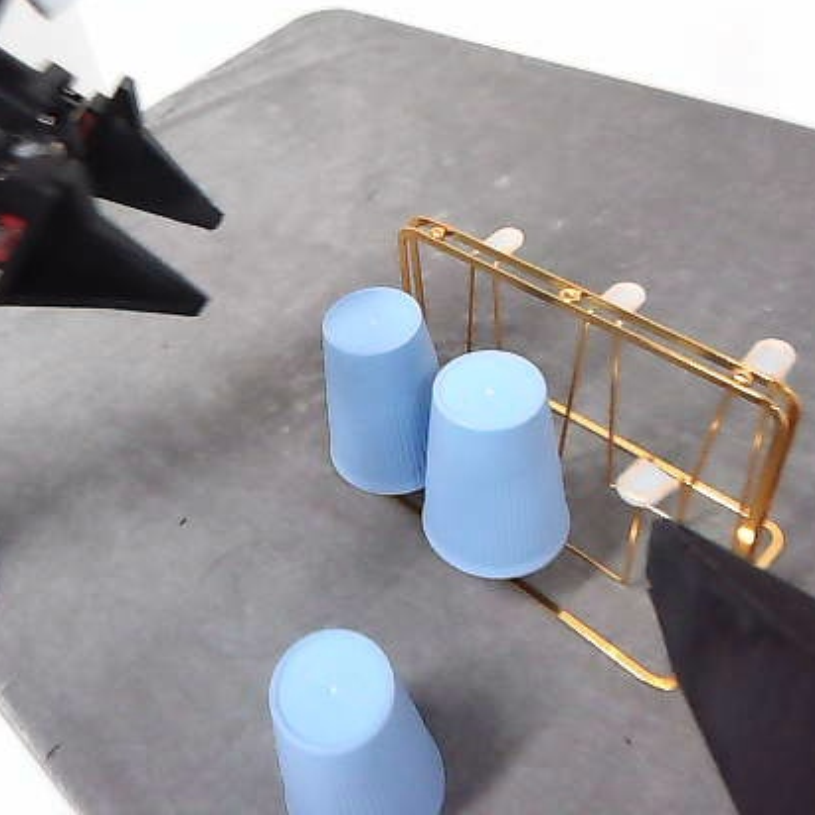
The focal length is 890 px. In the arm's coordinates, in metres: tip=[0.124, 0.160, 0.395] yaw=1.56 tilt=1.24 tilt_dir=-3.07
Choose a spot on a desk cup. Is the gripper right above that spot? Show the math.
Desk cup: at (355, 724)
Where the gripper would land: below the image
Gap right in the image: about -0.035 m
Gap up in the image: about 0.086 m
Image right, in the arm's axes = (cos(yaw), sin(yaw)) = (cos(1.56), sin(1.56)) = (0.011, 1.000)
Image up, in the arm's axes = (-sin(yaw), cos(yaw)) = (-1.000, 0.011)
Move = gap right * image right + gap up * image up = -0.035 * (0.011, 1.000) + 0.086 * (-1.000, 0.011) = (-0.086, -0.034) m
New position = tip + move = (0.124, 0.160) + (-0.086, -0.034) = (0.038, 0.126) m
Length of the move = sqrt((-0.086)^2 + (-0.034)^2) = 0.092 m
Lined up (within 0.02 m)? 0.092 >= 0.02, so no
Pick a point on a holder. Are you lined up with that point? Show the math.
Holder: at (584, 313)
Where the gripper would land: below the image
Gap right in the image: about 0.088 m
Gap up in the image: about 0.267 m
Image right, in the arm's axes = (cos(yaw), sin(yaw)) = (cos(1.56), sin(1.56)) = (0.011, 1.000)
Image up, in the arm's axes = (-sin(yaw), cos(yaw)) = (-1.000, 0.011)
Move = gap right * image right + gap up * image up = 0.088 * (0.011, 1.000) + 0.267 * (-1.000, 0.011) = (-0.266, 0.091) m
New position = tip + move = (0.124, 0.160) + (-0.266, 0.091) = (-0.142, 0.251) m
Length of the move = sqrt((-0.266)^2 + 0.091^2) = 0.281 m
Lined up (within 0.02 m)? 0.281 >= 0.02, so no
